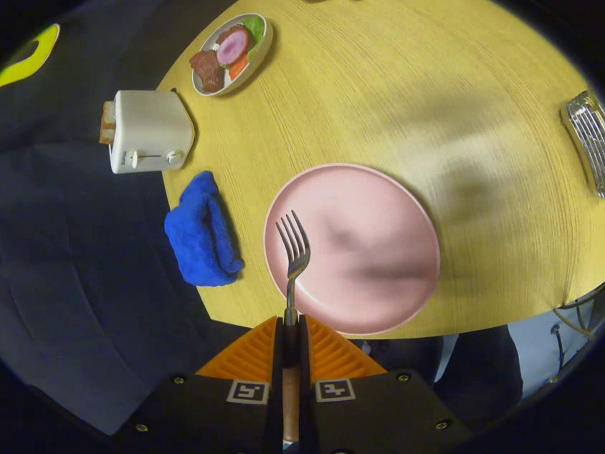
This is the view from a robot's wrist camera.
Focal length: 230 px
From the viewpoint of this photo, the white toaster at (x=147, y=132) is 30.2 cm away.
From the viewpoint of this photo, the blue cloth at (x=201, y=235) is 32.4 cm away.
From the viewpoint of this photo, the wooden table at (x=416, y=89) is 17.0 cm away.
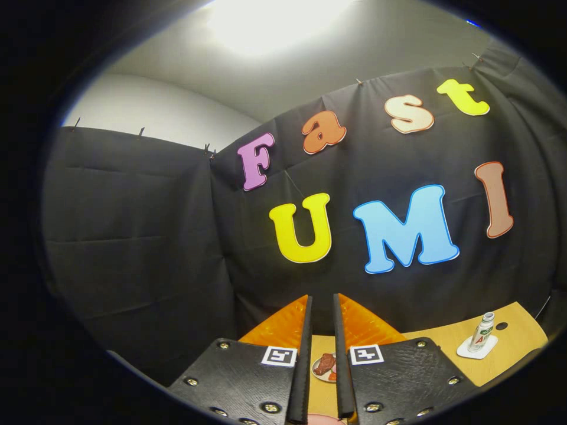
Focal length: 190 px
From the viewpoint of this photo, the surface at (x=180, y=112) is 148.9 cm away.
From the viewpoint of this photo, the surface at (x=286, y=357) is 6.0 cm away.
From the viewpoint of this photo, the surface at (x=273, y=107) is 213.9 cm away.
